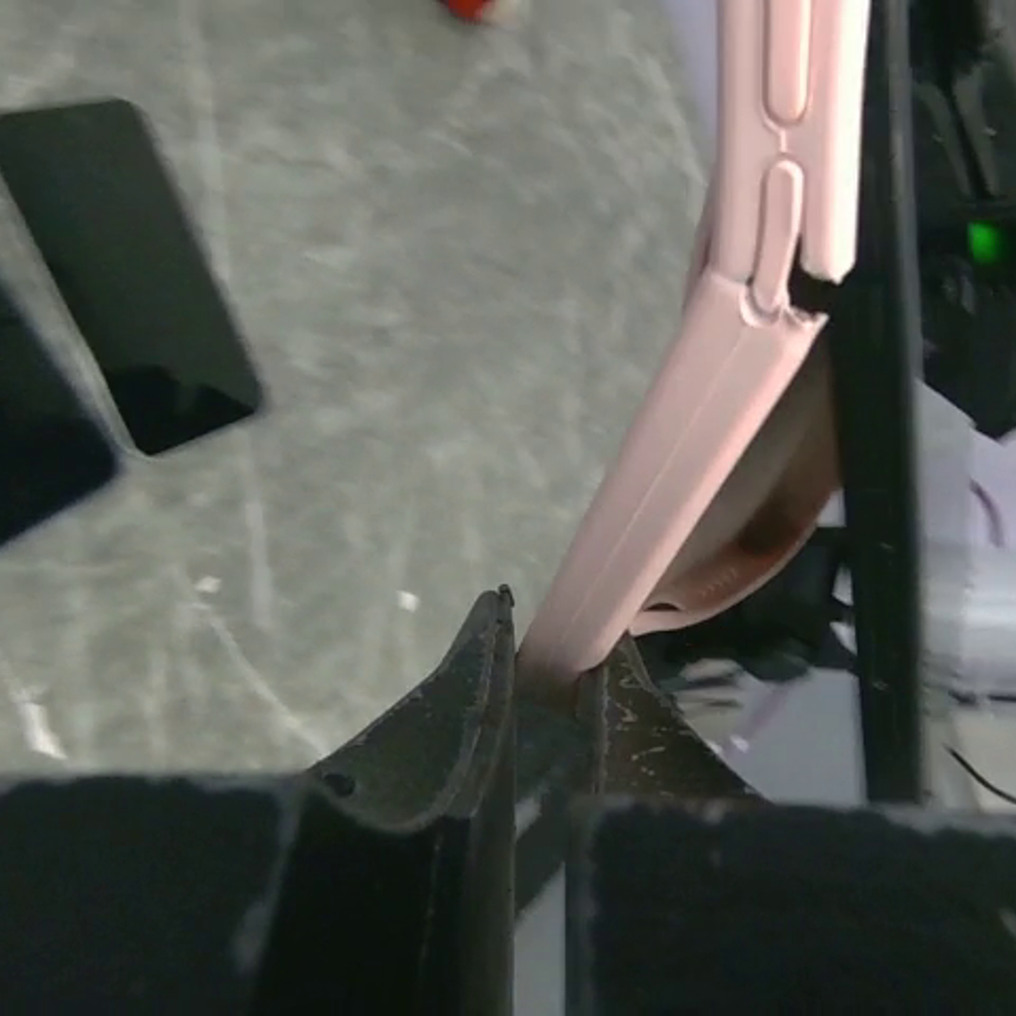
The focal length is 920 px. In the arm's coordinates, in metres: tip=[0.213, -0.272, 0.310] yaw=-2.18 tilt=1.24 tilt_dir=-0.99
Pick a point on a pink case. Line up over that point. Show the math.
Pink case: pixel (699, 403)
Going straight down, the gripper lands at: (11, 651)
Error right in the picture ≈ -0.036 m, ignoring height (the point only appears right of the landing spot because of the viewpoint)
Error up in the picture ≈ 0.016 m
Picture right, in the arm's axes = (cos(yaw), sin(yaw)) = (cos(-2.18), sin(-2.18)) = (-0.572, -0.820)
Picture up, in the arm's axes = (-sin(yaw), cos(yaw)) = (0.820, -0.572)
Move = error right × picture right + error up × picture up = -0.036 × (-0.572, -0.820) + 0.016 × (0.820, -0.572) = (0.034, 0.020) m
Goal = tip + move = (0.213, -0.272) + (0.034, 0.020) = (0.247, -0.252) m
Length of the move = √(0.034² + 0.020²) = 0.039 m
Lined up already (within 0.02 m)? 0.039 ≥ 0.02, so no
